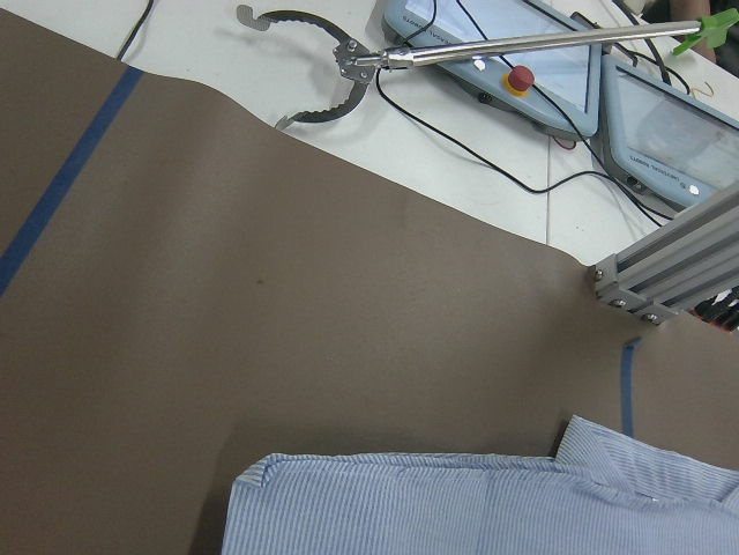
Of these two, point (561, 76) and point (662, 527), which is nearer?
point (662, 527)

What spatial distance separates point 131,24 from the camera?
1.637ft

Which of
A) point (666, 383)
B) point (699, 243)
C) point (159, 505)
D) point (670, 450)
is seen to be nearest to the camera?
point (159, 505)

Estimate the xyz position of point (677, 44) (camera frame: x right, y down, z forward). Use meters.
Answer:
(0.543, -0.417, 0.945)

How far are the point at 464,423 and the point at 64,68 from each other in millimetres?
330

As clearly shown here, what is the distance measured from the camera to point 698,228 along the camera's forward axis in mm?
351

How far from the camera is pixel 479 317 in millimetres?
373

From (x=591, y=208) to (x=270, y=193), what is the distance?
45.2cm

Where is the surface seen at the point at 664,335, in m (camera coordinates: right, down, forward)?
(0.241, 0.045, 0.440)

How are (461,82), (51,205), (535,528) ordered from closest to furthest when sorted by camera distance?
(51,205)
(535,528)
(461,82)

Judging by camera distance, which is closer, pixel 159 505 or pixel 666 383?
pixel 159 505

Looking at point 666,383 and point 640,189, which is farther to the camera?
point 640,189

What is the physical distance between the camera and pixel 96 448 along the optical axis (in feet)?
0.817

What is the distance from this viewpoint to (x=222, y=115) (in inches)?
14.16

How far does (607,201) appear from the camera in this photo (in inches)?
26.41

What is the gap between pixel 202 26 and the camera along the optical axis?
53.3 cm

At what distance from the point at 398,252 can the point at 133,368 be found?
0.598 feet

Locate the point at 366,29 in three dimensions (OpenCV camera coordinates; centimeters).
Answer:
(-0.4, -29.5, 63.2)

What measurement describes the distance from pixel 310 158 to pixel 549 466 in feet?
0.840

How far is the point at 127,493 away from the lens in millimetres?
246

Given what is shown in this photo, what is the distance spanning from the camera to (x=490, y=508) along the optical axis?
0.313 m

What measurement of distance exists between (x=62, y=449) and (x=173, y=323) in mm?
78

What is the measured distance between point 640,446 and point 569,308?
0.356 ft
